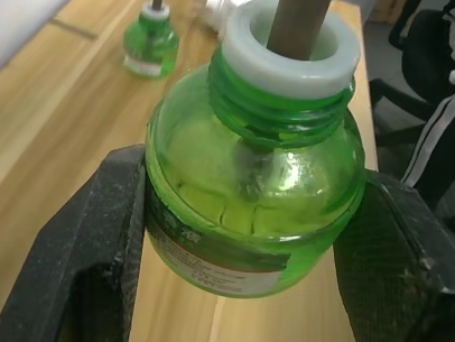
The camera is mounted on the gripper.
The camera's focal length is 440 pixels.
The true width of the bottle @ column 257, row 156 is 40 mm.
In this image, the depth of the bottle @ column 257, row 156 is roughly 74 mm.
